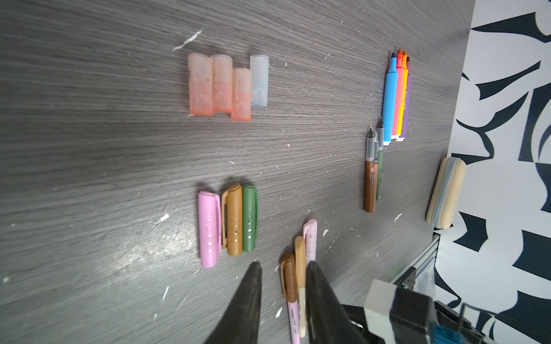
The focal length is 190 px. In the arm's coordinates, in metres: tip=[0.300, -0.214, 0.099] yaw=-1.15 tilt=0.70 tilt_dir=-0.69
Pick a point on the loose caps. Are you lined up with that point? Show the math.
Loose caps: at (228, 221)
Where the gripper would land if lowered vertically: (220, 216)
Offset right in the picture: about 0.006 m
Offset up in the picture: about -0.006 m
Picture right, in the arm's axes = (cos(yaw), sin(yaw)) = (cos(-1.15), sin(-1.15)) = (0.408, -0.913)
Picture up, in the arm's axes = (-sin(yaw), cos(yaw)) = (0.913, 0.408)
Move = offset right * picture right + offset up * picture up = 0.006 * (0.408, -0.913) + (-0.006) * (0.913, 0.408) = (-0.003, -0.008) m
New position = tip + move = (0.300, -0.214) + (-0.003, -0.008) = (0.297, -0.222) m
Distance to move = sqrt((-0.003)^2 + (-0.008)^2) = 0.009 m
Lined up (within 0.02 m)? 0.009 < 0.02, so yes
